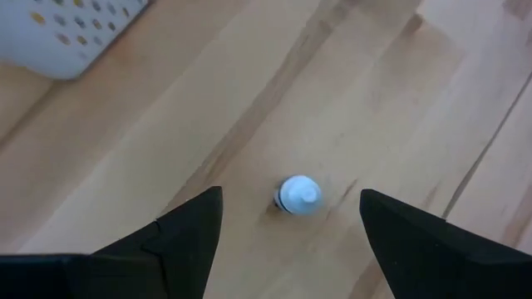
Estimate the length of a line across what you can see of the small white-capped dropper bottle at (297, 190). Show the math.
Real span ≈ 1.8 cm
Edges: (297, 174), (297, 215)
Span in the image = 215 − 174 = 41 px
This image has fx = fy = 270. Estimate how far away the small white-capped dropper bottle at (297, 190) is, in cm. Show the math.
Distance = focal length × real span / span in the image = 270 × 1.8 / 41 = 11.9 cm
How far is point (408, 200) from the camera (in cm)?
15.5
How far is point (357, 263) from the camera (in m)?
0.148
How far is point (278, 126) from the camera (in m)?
0.156
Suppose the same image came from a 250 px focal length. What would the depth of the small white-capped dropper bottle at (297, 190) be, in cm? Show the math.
Distance = focal length × real span / span in the image = 250 × 1.8 / 41 = 11.0 cm
